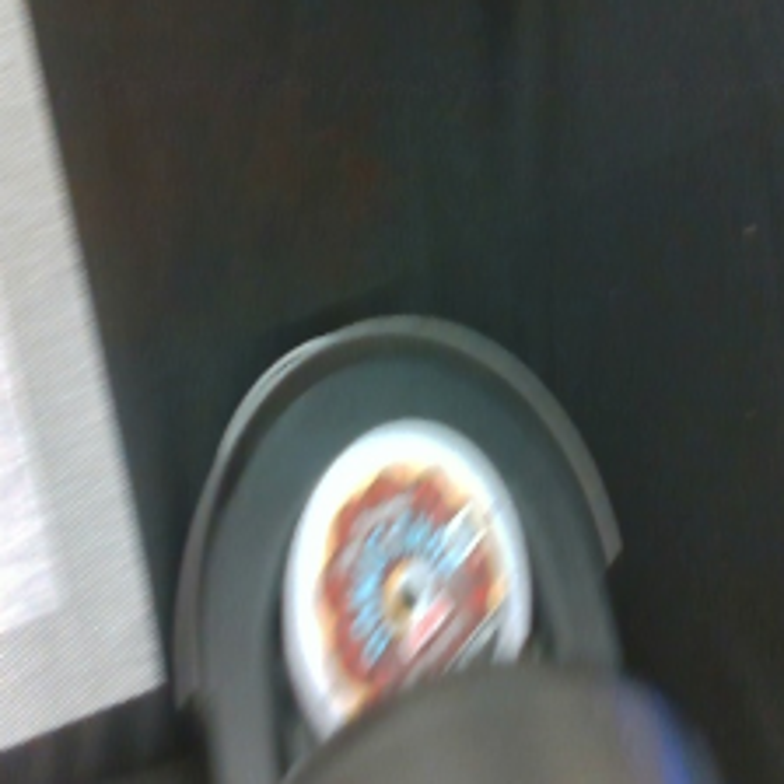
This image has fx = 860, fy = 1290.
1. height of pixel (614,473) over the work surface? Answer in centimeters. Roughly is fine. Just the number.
0
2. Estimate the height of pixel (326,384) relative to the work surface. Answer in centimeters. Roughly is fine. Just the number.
4
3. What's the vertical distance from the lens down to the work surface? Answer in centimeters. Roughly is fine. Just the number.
47
